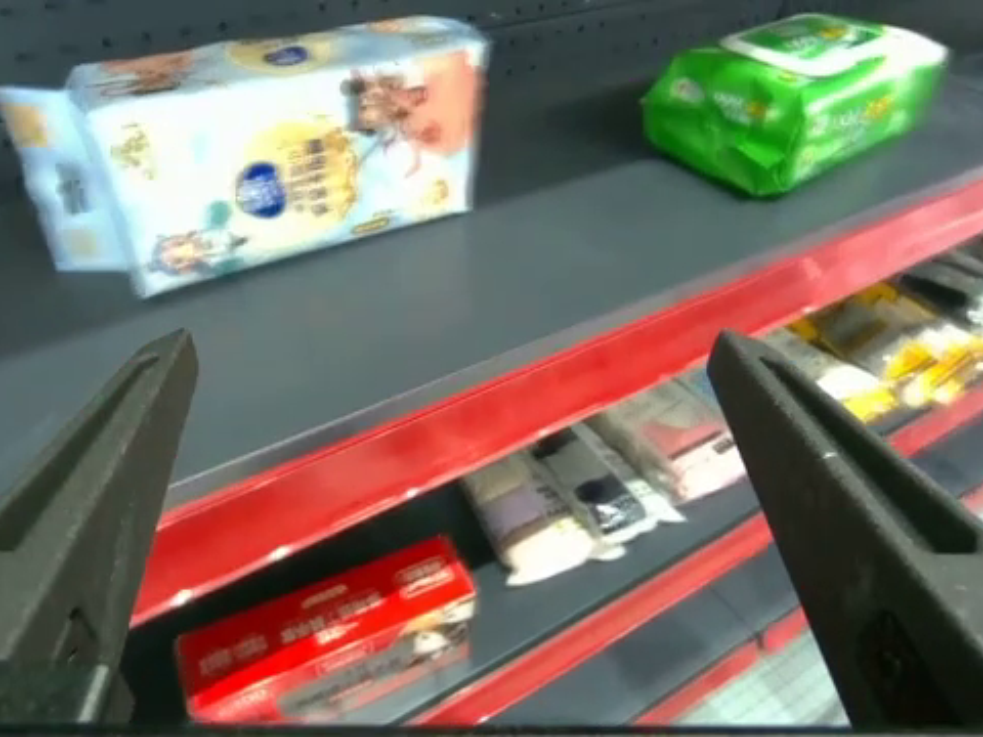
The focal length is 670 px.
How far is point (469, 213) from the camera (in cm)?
44.2
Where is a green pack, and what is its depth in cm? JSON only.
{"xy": [795, 93], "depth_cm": 41.3}
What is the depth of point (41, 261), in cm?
41.2
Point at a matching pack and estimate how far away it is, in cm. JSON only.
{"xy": [244, 154], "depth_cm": 34.3}
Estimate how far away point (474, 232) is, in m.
0.427
